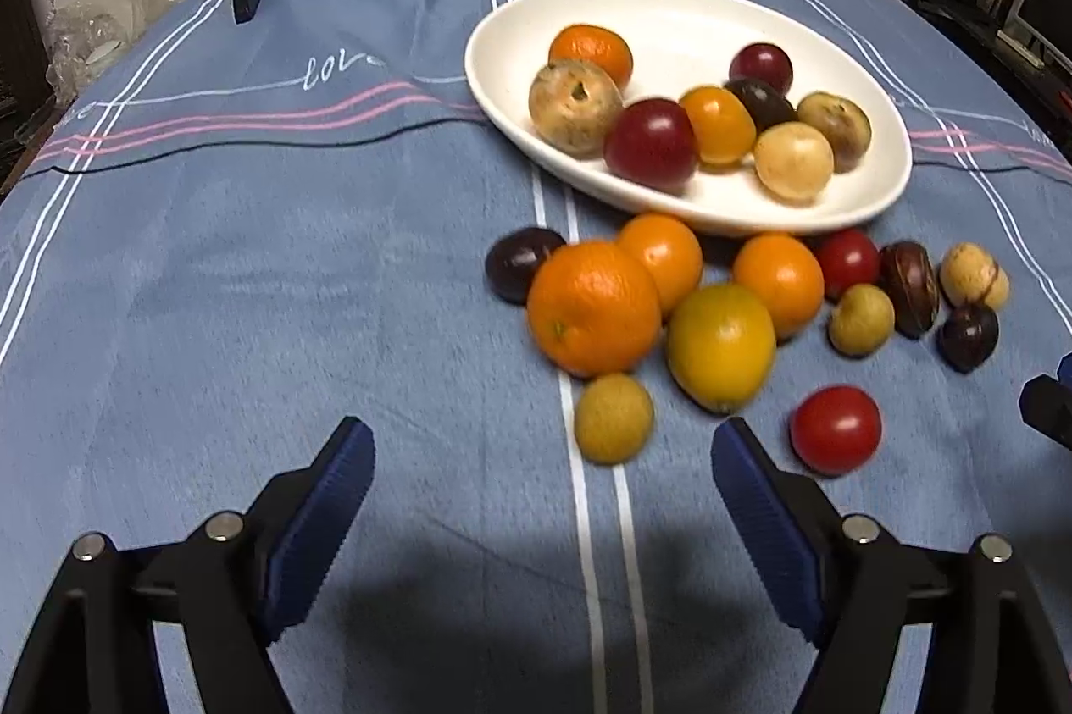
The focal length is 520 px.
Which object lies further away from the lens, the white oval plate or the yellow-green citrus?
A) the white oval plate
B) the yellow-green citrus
A
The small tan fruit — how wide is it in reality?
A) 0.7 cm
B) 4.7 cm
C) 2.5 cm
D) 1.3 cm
C
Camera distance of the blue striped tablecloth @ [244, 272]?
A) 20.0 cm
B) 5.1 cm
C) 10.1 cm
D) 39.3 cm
A
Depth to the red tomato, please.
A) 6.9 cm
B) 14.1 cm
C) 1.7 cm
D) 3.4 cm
B
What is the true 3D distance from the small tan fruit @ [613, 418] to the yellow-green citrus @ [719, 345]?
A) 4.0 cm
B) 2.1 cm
A
